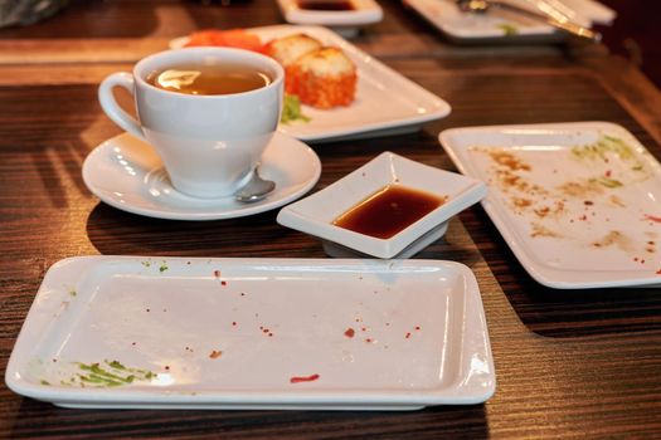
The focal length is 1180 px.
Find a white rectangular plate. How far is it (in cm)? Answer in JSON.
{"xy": [254, 336], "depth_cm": 60.7}
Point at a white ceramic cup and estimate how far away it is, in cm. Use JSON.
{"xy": [200, 121], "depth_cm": 69.3}
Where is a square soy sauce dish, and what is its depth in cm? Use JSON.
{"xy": [383, 208], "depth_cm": 71.0}
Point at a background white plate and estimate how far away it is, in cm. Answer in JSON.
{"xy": [369, 103], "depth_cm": 89.8}
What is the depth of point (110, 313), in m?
0.613
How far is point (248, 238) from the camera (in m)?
0.703
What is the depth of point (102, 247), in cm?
68.7
